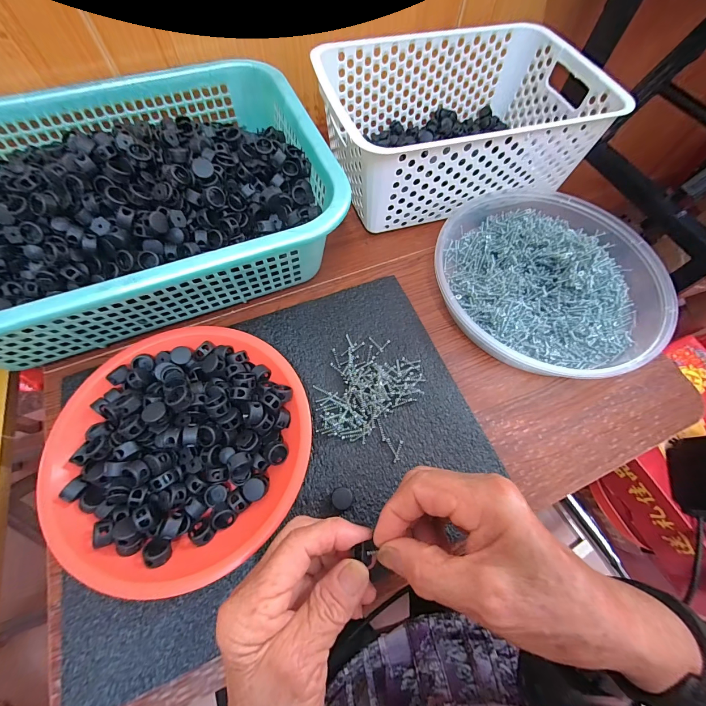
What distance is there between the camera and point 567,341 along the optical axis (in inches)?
12.45

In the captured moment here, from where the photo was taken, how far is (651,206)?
0.476 m

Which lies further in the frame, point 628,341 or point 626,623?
point 628,341

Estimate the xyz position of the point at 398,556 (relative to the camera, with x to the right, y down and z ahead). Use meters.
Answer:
(0.025, 0.110, 0.172)

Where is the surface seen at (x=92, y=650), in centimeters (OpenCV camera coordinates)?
(-17.2, 19.7, 20.9)

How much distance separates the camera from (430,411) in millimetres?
288

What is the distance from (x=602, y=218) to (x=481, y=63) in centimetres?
26.3

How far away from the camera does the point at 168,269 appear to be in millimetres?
238

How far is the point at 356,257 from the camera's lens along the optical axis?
1.234 ft

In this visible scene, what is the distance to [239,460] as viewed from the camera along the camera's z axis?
0.238 meters

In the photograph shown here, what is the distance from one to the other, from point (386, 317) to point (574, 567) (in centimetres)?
23.7

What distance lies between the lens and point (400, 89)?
418mm

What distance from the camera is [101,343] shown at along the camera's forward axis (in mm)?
303

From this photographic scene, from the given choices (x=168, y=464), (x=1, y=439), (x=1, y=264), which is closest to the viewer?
(x=168, y=464)

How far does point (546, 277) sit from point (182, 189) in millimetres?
365

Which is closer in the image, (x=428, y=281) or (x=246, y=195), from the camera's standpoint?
(x=246, y=195)

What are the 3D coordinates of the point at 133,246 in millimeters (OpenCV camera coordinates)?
(-181, -87, 260)

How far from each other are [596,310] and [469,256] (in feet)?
0.458

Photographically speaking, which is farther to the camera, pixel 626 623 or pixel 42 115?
pixel 42 115

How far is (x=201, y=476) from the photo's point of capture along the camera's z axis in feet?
0.794

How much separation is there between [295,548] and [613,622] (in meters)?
0.150

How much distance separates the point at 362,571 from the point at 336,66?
50.6 cm

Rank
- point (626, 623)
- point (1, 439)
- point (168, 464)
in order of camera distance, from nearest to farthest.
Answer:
point (626, 623)
point (168, 464)
point (1, 439)
